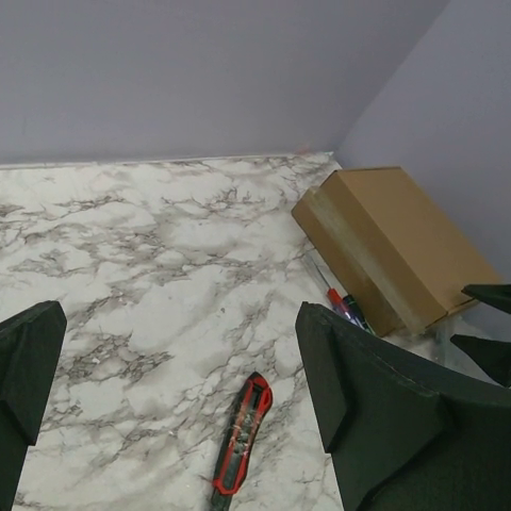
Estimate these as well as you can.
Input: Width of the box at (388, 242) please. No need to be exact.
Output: 26 cm
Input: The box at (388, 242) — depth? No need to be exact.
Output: 58 cm
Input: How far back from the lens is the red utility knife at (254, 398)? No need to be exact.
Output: 49 cm
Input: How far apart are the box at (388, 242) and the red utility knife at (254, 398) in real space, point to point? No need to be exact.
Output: 29 cm
